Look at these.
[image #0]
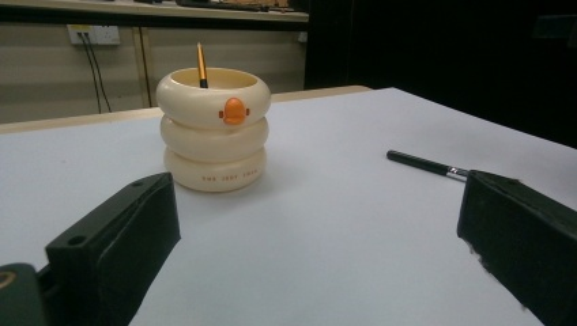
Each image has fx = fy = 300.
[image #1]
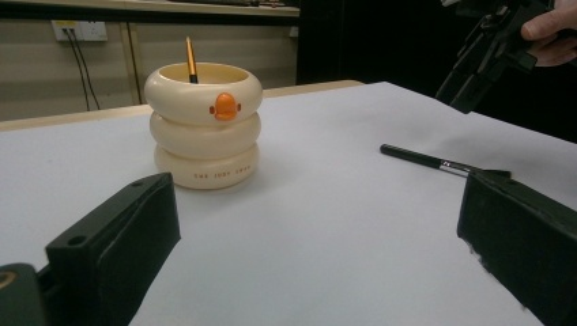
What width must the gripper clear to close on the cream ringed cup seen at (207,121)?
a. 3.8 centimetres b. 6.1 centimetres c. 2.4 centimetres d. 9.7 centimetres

d. 9.7 centimetres

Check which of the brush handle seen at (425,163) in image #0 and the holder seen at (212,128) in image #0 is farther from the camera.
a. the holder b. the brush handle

b. the brush handle

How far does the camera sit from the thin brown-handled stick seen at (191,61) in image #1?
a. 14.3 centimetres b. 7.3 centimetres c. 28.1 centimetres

c. 28.1 centimetres

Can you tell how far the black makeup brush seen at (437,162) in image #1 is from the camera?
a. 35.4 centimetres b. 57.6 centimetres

a. 35.4 centimetres

